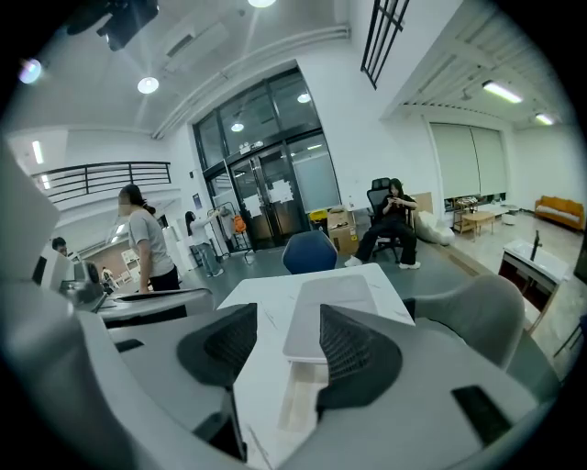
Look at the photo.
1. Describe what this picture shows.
A fisheye view from a gripper over a white table in a large indoor room, with chairs around it and several people in the background.
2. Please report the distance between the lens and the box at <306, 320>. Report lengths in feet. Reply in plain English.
The camera sees the box at <306, 320> at a depth of 0.9ft.
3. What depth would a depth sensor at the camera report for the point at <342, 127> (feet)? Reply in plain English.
The point at <342, 127> appears at a camera distance of 7.5ft.
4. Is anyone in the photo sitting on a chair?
Yes, someone in dark clothes.
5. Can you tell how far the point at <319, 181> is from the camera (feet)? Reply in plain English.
Measured from the camera, the point at <319, 181> is 9.7ft away.
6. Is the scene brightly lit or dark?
Bright
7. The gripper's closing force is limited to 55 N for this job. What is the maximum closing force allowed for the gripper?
The closing force is limited to 55 N.
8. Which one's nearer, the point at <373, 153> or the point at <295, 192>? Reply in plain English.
Between the point at <295, 192> and the point at <373, 153>, the nearer to the camera turns out to be the point at <373, 153>.
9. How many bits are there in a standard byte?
Eight bits
